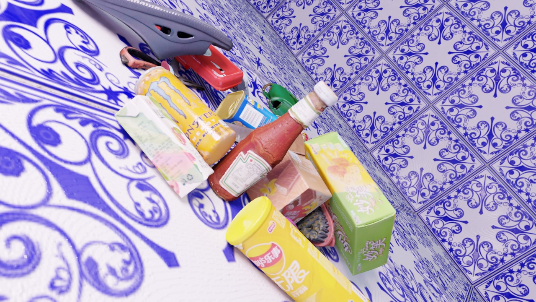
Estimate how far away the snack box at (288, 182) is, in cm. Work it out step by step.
Endpoints: (251, 200), (298, 154)
Physical size ~ 10.5 cm
Apparent size = sqrt((298 - 251)**2 + (200 - 154)**2) = 66 px
Focal length ~ 380 px
Distance = focal length * physical size / apparent size = 380 * 10.5 / 66 = 60.5 cm
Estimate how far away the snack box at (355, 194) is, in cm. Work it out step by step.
Endpoints: (332, 132), (379, 267)
Physical size ~ 25.6 cm
Apparent size = sqrt((379 - 332)**2 + (267 - 132)**2) = 143 px
Distance = focal length * physical size / apparent size = 380 * 25.6 / 143 = 68.0 cm
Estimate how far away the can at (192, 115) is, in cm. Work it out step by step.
Endpoints: (144, 72), (227, 152)
Physical size ~ 15.5 cm
Apparent size = sqrt((227 - 144)**2 + (152 - 72)**2) = 115 px
Distance = focal length * physical size / apparent size = 380 * 15.5 / 115 = 51.2 cm
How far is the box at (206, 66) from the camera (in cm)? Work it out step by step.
Endpoints: (188, 55), (247, 94)
Physical size ~ 14.1 cm
Apparent size = sqrt((247 - 188)**2 + (94 - 55)**2) = 71 px
Distance = focal length * physical size / apparent size = 380 * 14.1 / 71 = 75.5 cm
